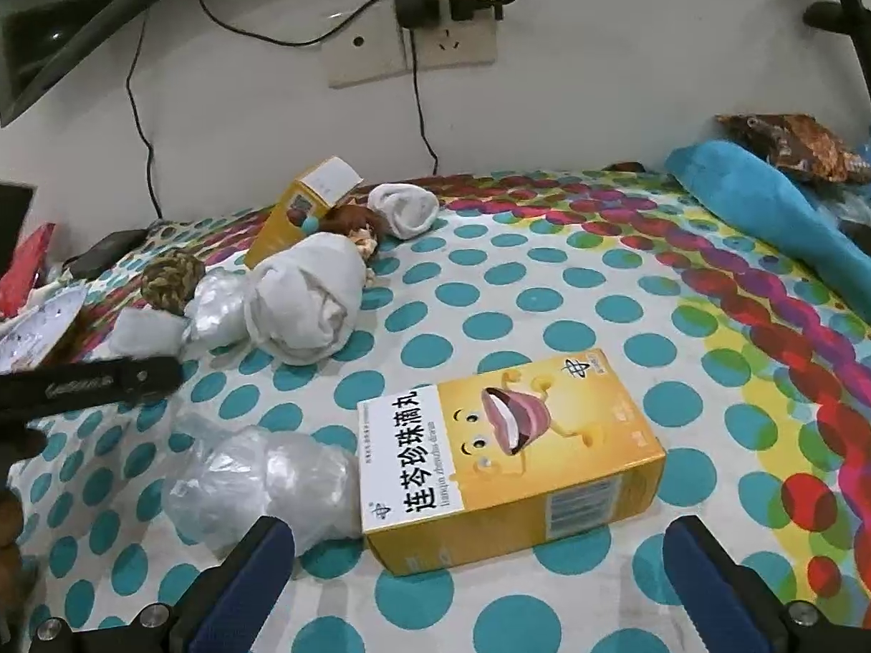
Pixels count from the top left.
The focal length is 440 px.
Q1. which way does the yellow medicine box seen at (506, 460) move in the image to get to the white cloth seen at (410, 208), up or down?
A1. up

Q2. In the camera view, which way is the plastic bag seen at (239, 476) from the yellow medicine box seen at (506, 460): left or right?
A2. left

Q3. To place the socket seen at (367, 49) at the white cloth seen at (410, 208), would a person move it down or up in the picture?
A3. down

